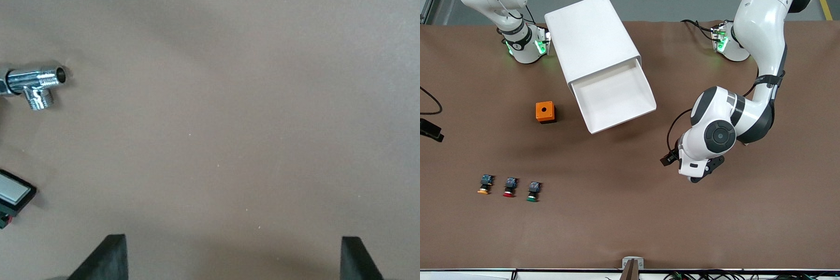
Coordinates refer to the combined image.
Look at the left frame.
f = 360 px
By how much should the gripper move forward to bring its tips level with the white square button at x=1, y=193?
About 19.2 centimetres
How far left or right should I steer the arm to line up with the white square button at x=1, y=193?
24.5 centimetres to the left
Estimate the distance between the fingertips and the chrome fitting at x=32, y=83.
About 26.1 centimetres
